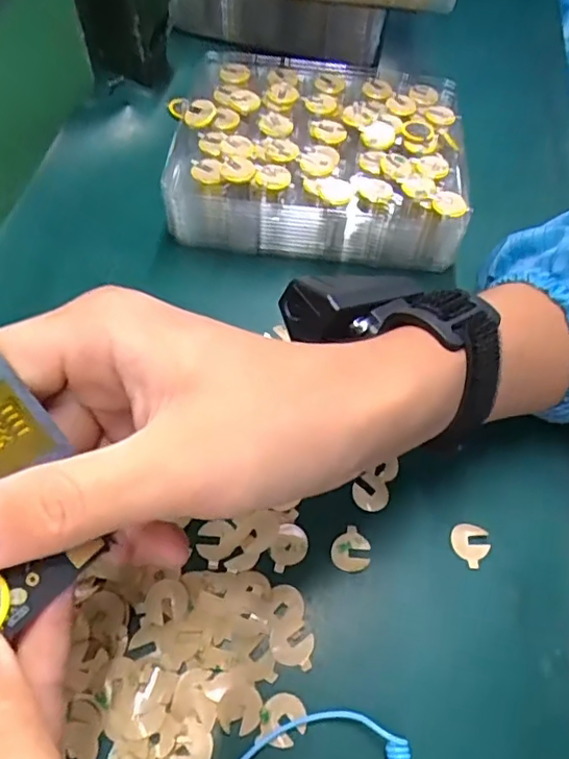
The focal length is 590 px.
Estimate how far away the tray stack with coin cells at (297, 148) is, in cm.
37.3
